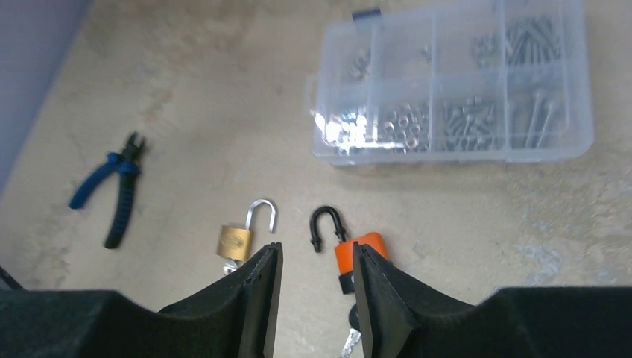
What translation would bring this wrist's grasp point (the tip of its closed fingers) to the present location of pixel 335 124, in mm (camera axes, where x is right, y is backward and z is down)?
(14, -137, -78)

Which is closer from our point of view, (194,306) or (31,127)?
(194,306)

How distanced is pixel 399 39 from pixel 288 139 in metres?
0.145

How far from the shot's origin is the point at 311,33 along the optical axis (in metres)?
0.368

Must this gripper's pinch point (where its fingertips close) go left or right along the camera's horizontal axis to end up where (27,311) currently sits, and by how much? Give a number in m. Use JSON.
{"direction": "left", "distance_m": 0.028}

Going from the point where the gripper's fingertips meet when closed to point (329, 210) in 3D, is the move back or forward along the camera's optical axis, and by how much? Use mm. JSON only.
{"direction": "forward", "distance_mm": 157}

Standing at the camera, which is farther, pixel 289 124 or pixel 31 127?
pixel 31 127

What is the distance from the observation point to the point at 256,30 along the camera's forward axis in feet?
1.322

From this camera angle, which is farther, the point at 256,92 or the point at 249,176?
the point at 256,92

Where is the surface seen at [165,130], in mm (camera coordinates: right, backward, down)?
(-207, -426, -70)

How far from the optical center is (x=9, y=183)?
0.550 m

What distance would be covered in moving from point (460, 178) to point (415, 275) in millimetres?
90

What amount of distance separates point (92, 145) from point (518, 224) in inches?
21.86

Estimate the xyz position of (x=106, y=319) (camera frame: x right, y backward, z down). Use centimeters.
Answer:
(-2.2, -3.2, 1.4)

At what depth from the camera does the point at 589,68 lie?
0.253 m

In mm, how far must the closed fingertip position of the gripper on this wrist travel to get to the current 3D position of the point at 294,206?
180

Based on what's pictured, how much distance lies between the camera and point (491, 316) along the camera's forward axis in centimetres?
3.6

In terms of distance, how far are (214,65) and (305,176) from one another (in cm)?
21.1

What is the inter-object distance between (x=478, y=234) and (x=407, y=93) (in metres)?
0.128

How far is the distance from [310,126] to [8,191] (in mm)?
564

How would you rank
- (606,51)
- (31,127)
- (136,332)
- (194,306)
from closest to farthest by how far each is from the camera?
1. (136,332)
2. (194,306)
3. (606,51)
4. (31,127)

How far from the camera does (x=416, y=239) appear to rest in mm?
275

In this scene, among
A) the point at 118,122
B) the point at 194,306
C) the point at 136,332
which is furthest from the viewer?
the point at 118,122

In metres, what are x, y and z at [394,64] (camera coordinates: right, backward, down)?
(0.063, -0.279, -0.103)

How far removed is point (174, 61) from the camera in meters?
0.451

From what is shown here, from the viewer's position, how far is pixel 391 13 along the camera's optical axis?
0.934 feet

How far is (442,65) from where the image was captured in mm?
264
